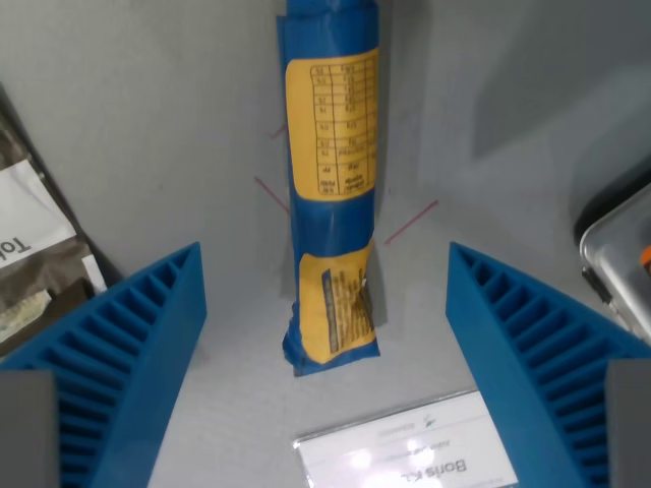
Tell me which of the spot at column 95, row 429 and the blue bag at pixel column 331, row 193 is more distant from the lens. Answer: the blue bag at pixel column 331, row 193
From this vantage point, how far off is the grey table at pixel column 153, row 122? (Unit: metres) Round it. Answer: ~0.24 m
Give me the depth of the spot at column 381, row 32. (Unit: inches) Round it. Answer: ~9 in
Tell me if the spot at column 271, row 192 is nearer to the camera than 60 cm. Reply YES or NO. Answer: YES
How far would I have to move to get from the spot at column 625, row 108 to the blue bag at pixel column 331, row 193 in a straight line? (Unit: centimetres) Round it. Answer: ~12 cm
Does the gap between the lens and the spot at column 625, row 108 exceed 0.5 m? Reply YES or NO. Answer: NO
